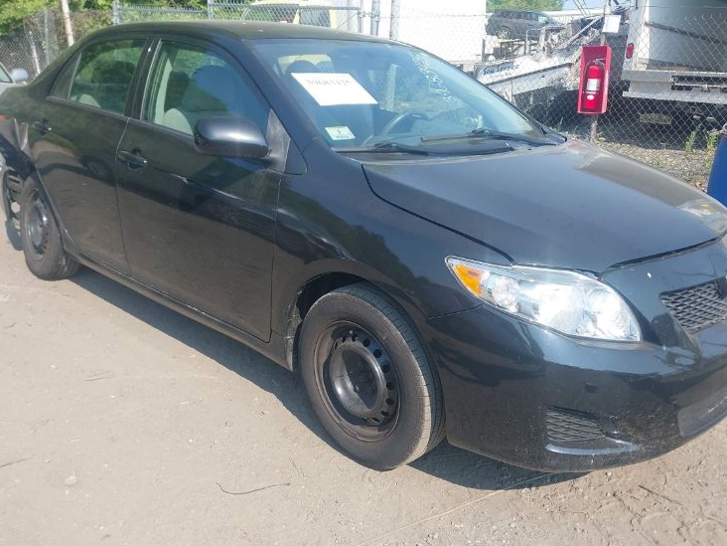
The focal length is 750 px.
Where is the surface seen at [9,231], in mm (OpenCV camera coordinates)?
(-2945, -347, 6289)

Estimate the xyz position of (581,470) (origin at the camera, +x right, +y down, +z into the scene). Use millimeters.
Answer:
(763, 692, 2596)

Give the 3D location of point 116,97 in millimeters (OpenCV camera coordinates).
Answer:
(-1378, -976, 4206)

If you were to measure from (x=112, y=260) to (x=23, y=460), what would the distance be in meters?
1.41

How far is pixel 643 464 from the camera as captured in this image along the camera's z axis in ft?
10.4

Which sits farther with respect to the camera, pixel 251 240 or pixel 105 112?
pixel 105 112

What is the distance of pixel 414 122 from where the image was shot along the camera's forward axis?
3.61 meters

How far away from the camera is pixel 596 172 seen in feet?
10.9

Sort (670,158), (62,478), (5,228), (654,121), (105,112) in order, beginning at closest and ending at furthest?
(62,478)
(105,112)
(5,228)
(670,158)
(654,121)

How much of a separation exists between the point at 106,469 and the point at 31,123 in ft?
8.78

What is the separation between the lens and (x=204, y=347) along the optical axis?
13.9ft

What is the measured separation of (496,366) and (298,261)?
3.23ft

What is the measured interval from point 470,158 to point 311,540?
1.71 meters

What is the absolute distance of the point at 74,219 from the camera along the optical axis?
14.8 feet

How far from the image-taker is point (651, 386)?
250 centimetres

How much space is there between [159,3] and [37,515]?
2220 centimetres

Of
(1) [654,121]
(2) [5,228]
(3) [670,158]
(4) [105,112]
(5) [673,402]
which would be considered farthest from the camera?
(1) [654,121]

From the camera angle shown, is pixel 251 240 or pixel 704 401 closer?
pixel 704 401

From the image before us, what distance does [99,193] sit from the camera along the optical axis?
13.7 feet

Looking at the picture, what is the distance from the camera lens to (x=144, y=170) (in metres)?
3.80

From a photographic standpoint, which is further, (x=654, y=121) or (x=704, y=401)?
(x=654, y=121)

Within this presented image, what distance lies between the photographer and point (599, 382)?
8.08ft

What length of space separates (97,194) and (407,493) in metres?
2.45
